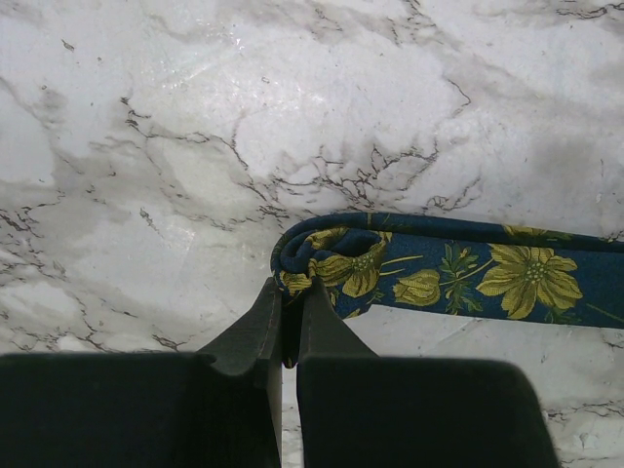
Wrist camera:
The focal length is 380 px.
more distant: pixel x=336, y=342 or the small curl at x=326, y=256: the small curl at x=326, y=256
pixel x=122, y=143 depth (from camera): 7 in
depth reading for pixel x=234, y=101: 7 in
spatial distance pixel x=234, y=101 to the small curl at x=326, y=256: 3 in
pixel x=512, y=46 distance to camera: 7 in
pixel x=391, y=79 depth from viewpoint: 7 in
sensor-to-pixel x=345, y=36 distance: 7 in
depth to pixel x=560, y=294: 7 in
